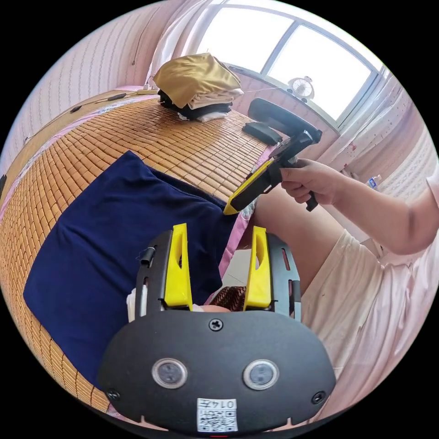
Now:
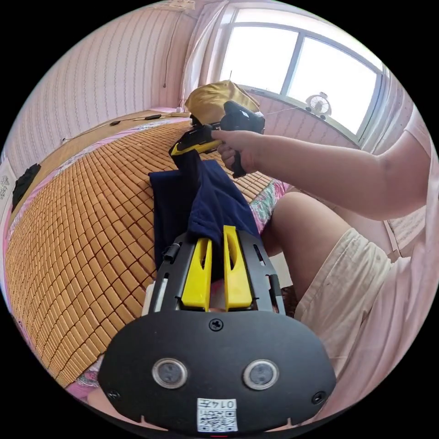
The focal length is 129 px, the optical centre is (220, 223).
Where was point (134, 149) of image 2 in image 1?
[91, 137]
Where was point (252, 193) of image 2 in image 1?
[233, 185]
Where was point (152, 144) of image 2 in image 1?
[112, 128]
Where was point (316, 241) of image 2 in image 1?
[310, 246]
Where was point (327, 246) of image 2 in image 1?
[322, 251]
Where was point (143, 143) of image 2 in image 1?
[102, 128]
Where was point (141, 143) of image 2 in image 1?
[99, 129]
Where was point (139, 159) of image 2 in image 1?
[95, 150]
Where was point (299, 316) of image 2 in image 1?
hidden
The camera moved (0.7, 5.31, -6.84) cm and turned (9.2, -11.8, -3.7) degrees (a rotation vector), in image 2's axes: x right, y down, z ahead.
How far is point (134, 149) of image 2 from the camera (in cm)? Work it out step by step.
In image 1: (91, 137)
Lens distortion: too large to triangulate
Depth by eye ≈ 49.6 cm
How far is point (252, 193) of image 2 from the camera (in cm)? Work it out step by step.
In image 1: (233, 185)
Lens distortion: small
Corrected for the turn = (233, 185) rotated by (-9.2, 11.8, 3.7) degrees = (262, 207)
Disparity in y = 207 − 193 = 14 px
Pixels from centre = 207 − 223 = -16 px
Depth = (focal length × move down − pixels from centre × move ahead) / disparity = (129 × 5.31 − (-16) × (-6.84)) / 14 = (684.99 − 109.44) / 14 = 575.55 / 14 = 41.1 cm
